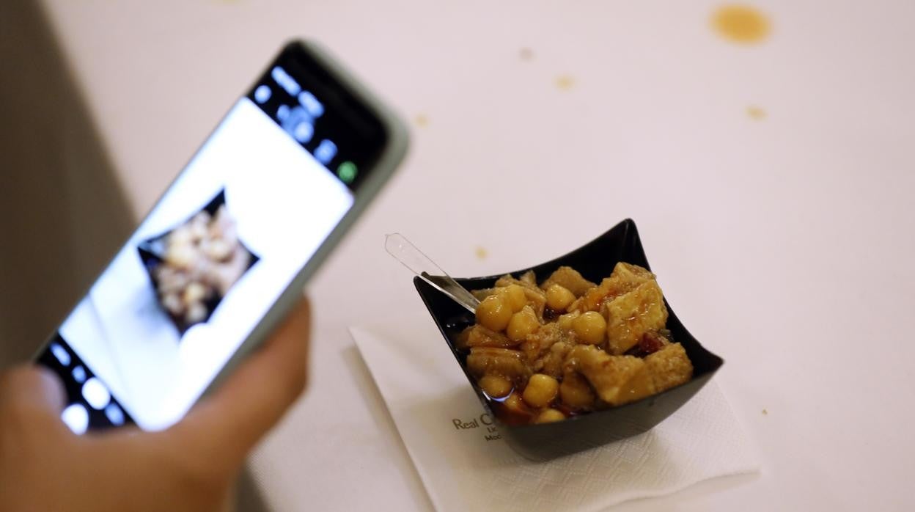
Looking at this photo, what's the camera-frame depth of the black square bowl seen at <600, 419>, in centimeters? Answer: 32.2 cm.
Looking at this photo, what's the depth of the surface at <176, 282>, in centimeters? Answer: 28.7 cm.
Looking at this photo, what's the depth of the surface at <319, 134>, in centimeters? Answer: 27.7 cm.
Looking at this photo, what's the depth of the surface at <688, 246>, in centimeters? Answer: 42.5 cm.
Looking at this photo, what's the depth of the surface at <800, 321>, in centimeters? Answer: 40.2 cm.
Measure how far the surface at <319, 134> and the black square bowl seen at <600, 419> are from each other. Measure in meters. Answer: 0.112 m.
